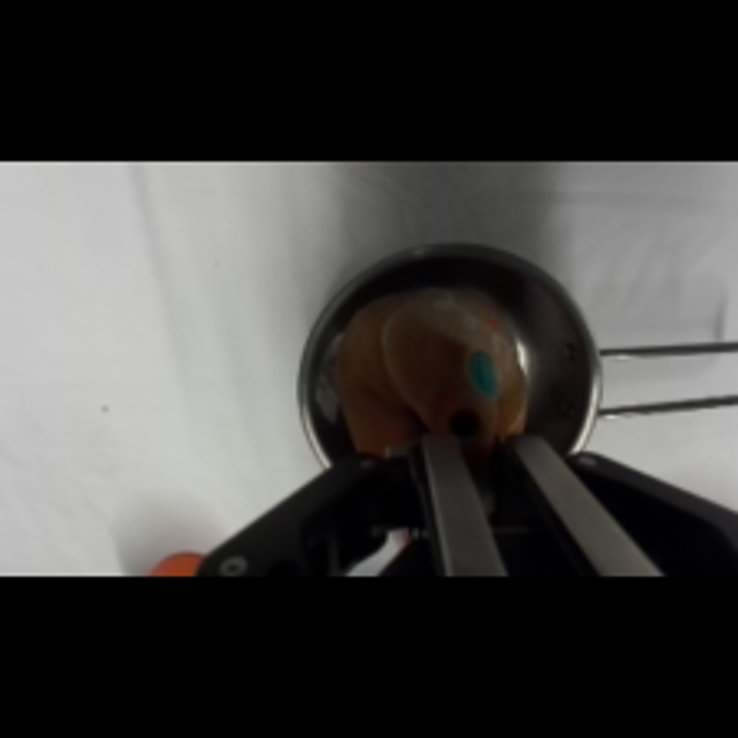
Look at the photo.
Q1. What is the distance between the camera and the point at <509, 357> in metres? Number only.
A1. 0.141

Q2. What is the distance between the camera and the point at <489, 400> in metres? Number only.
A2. 0.123

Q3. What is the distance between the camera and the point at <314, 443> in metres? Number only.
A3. 0.181

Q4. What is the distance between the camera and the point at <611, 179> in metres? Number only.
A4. 0.192

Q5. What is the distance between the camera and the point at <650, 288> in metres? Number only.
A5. 0.205

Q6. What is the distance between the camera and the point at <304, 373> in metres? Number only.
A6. 0.177

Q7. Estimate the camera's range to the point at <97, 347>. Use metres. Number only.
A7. 0.226

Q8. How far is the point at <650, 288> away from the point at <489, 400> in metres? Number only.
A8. 0.144

